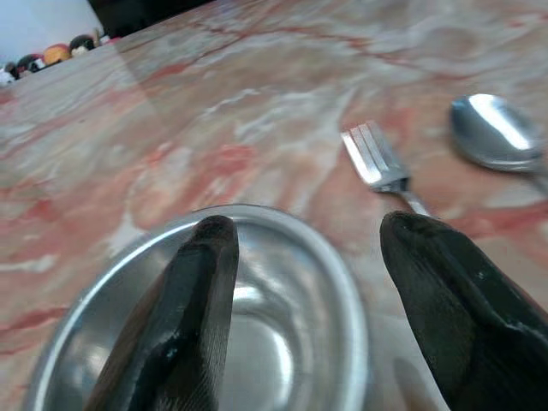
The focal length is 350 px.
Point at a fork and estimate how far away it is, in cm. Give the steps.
Location: (376, 158)
Edges: (367, 184), (401, 163)
Apparent span = √((401 - 367)² + (184 - 163)²) = 40 px
Real span ≈ 2.5 cm
Distance from the camera = focal length × real span / apparent span = 350 × 2.5 / 40 = 21.9 cm
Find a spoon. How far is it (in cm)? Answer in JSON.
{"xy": [495, 134], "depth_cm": 18.3}
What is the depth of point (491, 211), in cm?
16.7
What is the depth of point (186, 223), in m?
0.161
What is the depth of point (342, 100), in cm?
28.3
